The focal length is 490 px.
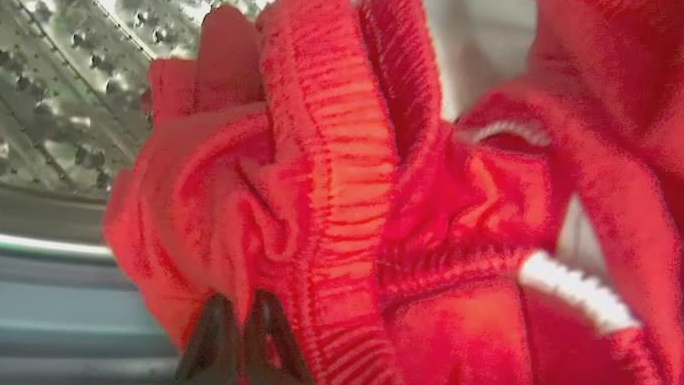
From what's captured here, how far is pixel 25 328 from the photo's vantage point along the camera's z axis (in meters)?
0.118

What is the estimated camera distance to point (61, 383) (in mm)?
117

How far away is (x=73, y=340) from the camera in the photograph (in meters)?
0.125

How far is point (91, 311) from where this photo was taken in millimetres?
132

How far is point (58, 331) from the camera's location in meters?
0.124
